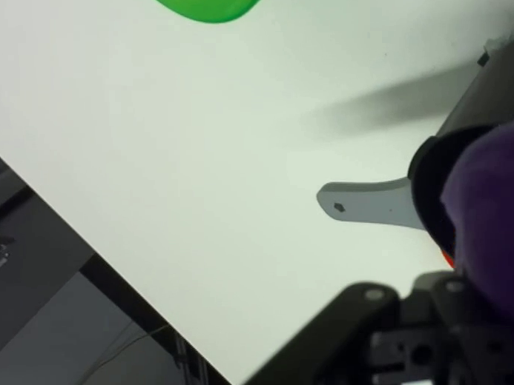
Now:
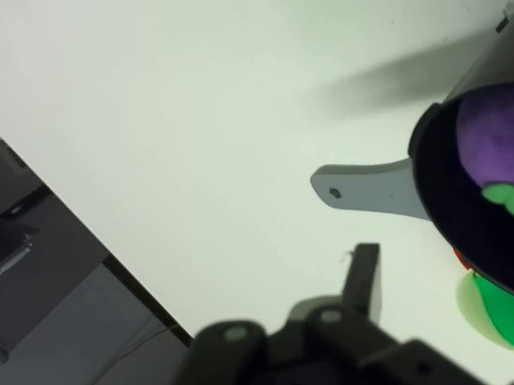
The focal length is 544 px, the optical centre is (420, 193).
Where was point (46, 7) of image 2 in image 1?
[55, 37]
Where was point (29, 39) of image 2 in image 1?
[35, 65]
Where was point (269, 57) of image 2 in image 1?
[272, 83]
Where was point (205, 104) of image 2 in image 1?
[209, 124]
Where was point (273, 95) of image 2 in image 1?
[275, 116]
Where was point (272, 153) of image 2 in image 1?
[273, 168]
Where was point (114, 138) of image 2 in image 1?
[117, 155]
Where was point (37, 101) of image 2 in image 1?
[40, 121]
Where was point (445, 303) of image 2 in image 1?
hidden
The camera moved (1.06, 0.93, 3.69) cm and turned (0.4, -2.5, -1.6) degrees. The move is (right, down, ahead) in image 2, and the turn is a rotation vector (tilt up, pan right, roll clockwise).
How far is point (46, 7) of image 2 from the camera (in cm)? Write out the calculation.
Same point in image 1: (55, 37)
Lens distortion: small
Corrected for the turn = (55, 37) rotated by (-0.4, 2.5, 1.6) degrees = (93, 36)
Shift in x = 93 - 46 = 47 px
Pixels from centre = 93 - 420 = -327 px
Depth = (focal length * move right - pixels from centre * move ahead) / shift = (544 * 1.06 - (-327) * 3.69) / 47 = (576.64 - (-1206.63)) / 47 = 1783.27 / 47 = 37.9 cm
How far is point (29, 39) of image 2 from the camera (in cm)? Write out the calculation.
Same point in image 1: (35, 65)
Lens distortion: small
Corrected for the turn = (35, 65) rotated by (-0.4, 2.5, 1.6) degrees = (74, 63)
Shift in x = 74 - 29 = 45 px
Pixels from centre = 74 - 420 = -346 px
Depth = (focal length * move right - pixels from centre * move ahead) / shift = (544 * 1.06 - (-346) * 3.69) / 45 = (576.64 - (-1276.74)) / 45 = 1853.38 / 45 = 41.2 cm
